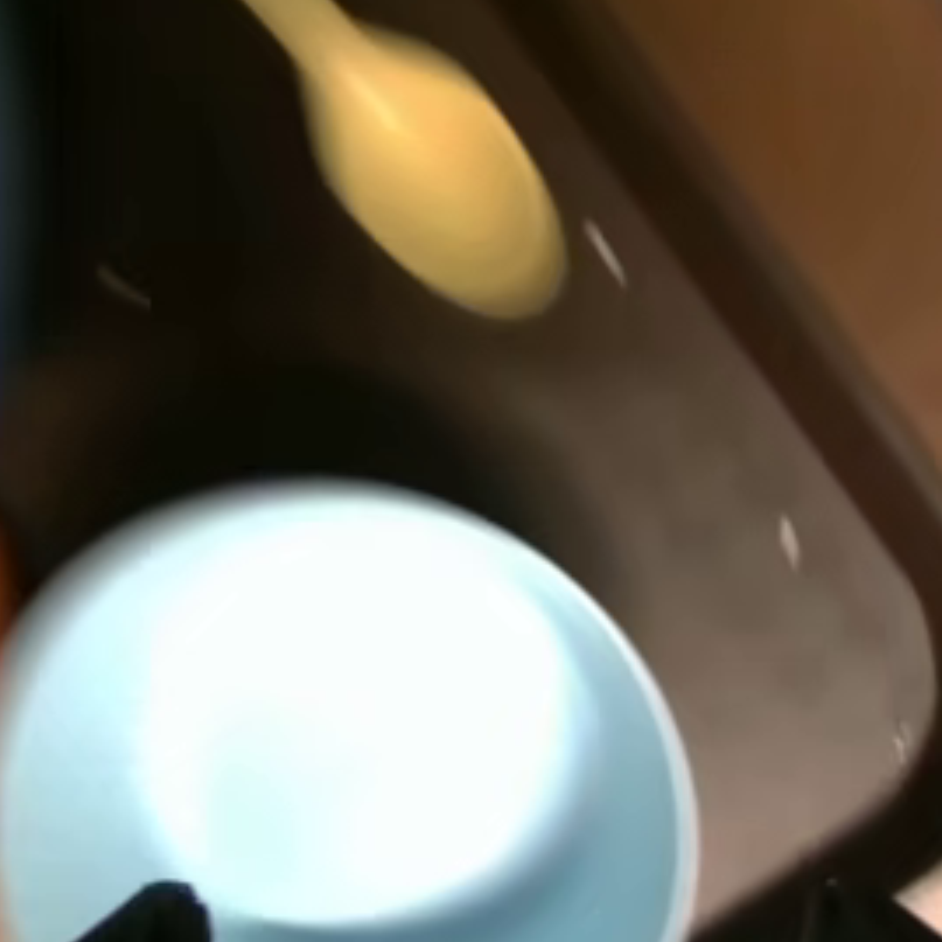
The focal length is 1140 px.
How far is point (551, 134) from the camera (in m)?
0.215
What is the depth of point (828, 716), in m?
0.227
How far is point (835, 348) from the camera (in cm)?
21.9
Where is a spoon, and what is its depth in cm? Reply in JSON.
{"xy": [421, 152], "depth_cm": 21.0}
